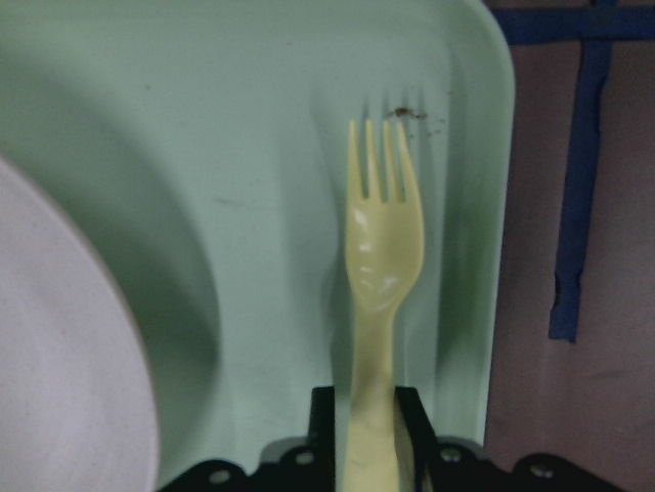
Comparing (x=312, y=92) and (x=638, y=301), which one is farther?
(x=638, y=301)

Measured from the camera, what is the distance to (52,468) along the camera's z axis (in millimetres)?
163

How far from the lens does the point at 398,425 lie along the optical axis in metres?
0.147

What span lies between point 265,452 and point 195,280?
5.9 cm

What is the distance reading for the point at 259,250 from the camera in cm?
15.2

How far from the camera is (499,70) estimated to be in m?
0.134

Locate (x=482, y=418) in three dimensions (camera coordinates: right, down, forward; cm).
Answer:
(5.3, 5.9, 16.3)

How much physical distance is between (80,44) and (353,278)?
0.103 meters

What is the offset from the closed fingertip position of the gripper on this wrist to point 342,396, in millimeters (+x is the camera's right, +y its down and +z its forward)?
(-8, -6, 6)

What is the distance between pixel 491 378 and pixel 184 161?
0.129 m

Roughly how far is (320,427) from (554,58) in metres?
0.128

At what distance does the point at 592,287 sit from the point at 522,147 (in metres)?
0.056

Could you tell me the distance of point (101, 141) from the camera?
0.139 m

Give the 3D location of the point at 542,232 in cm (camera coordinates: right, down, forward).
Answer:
(7.1, -0.5, 15.8)

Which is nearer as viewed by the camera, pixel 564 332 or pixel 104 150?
pixel 104 150

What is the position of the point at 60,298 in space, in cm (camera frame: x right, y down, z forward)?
(-8.2, 1.6, 14.5)

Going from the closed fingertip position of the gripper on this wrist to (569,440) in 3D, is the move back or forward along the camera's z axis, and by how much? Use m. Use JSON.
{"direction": "forward", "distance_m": 0.019}

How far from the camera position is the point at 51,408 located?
0.157 metres

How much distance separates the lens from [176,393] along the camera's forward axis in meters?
0.162

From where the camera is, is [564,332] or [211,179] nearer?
[211,179]

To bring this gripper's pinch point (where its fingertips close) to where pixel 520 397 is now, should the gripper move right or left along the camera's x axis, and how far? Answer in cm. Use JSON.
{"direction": "right", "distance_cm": 5.8}

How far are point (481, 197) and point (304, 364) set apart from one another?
8.0cm

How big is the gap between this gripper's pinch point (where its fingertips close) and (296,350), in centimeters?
3.3

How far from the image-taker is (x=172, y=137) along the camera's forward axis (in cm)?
14.1

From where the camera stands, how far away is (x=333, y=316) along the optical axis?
6.27 inches
